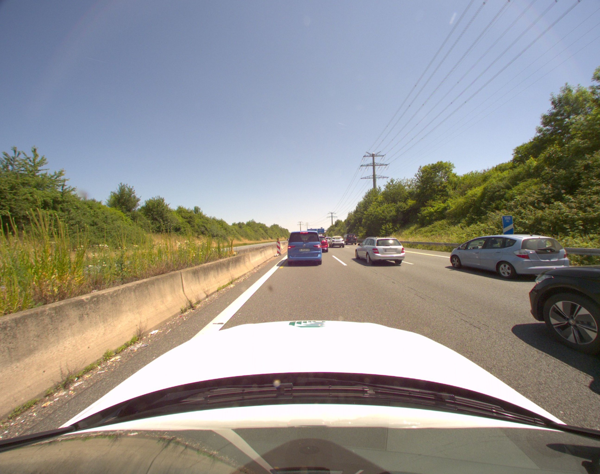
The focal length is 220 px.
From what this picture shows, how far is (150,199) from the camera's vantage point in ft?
142

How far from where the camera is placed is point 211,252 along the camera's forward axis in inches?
287

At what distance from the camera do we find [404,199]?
48.3 metres

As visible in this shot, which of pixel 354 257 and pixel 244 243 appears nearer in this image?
pixel 354 257

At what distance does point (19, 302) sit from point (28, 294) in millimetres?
135

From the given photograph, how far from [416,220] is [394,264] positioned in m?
33.5

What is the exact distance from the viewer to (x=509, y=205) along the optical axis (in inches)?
746

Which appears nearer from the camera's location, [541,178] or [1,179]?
[541,178]

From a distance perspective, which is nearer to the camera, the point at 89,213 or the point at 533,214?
the point at 533,214

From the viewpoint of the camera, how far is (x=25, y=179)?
23572 millimetres

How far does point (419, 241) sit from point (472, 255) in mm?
17862

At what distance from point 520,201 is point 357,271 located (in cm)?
1810

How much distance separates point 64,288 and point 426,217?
1471 inches

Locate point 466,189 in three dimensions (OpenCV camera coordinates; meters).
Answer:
(23.10, -6.47, 31.90)

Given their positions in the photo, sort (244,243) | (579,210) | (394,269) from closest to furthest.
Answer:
(394,269)
(579,210)
(244,243)

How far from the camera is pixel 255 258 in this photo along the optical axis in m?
12.0

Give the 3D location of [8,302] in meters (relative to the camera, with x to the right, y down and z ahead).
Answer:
(-3.13, 0.70, 2.37)

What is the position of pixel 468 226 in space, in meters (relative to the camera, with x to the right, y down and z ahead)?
(16.60, -0.92, 22.67)

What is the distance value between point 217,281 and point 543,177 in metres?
26.4

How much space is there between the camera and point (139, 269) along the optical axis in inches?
185

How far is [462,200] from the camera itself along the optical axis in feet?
88.2

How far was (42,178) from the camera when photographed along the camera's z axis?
24.4 m

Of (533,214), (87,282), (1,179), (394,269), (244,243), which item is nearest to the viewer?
(87,282)
